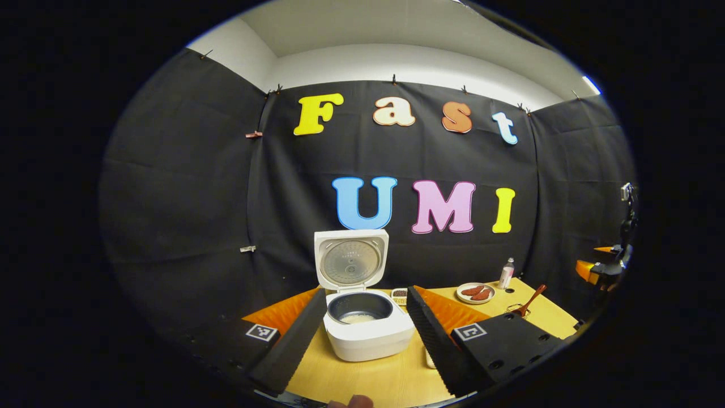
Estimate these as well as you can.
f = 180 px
Prompt: Would the spot at pixel (426, 330) be farther from the viewpoint than the white rice cooker at (368, 338)?
Response: no

Prompt: Would the spot at pixel (511, 216) be farther from the viewpoint than the spot at pixel (483, 288)?
Response: yes

Prompt: What's the depth to the spot at pixel (493, 263) (inches)? Leave out the unit.
Response: 34.1

Prompt: How far does the spot at pixel (333, 136) lie from the point of view of this shot (inches)? Leave out the unit.
Response: 36.0

Prompt: Using depth, how far is the white rice cooker at (368, 338) from the spot at pixel (483, 288) (inches)? Leave out the unit.
Response: 29.6

Prompt: From the camera, how far is the spot at pixel (349, 215) (inches)? Leave out the unit.
Response: 36.7

Prompt: Camera distance of the spot at pixel (237, 264) (inches)? Leave out the unit.
Response: 30.3

